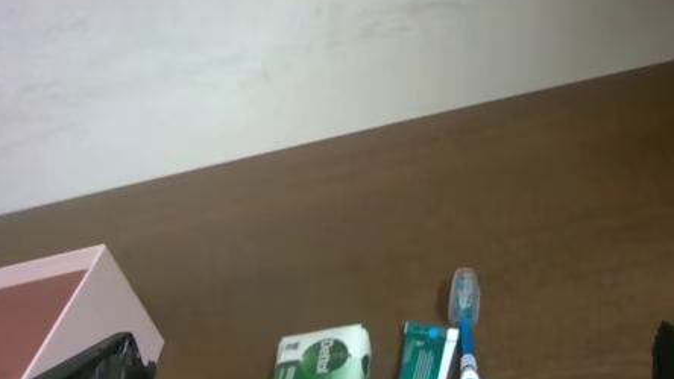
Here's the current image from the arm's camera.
* **the toothbrush seen at (465, 291) forward separation from fingertips along the approach axis:** 0.18 m
* **the toothbrush seen at (465, 291) left-right relation to gripper:** right
* **gripper tip distance to the green toothpaste tube seen at (428, 346):** 0.21 m
